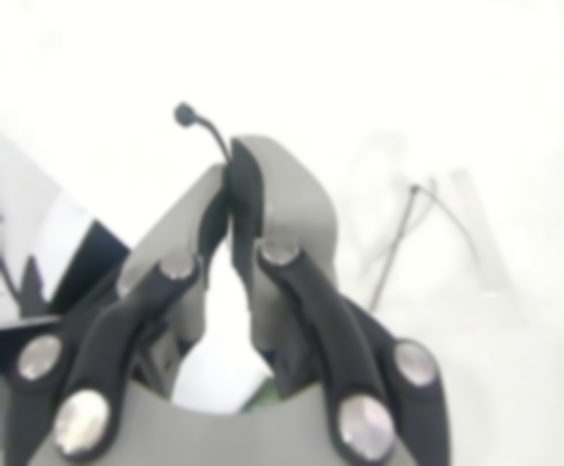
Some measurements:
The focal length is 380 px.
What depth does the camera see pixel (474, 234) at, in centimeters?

~27.4 centimetres

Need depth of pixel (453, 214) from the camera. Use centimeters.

~27.4 centimetres

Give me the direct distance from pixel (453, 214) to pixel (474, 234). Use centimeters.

~1.7 centimetres

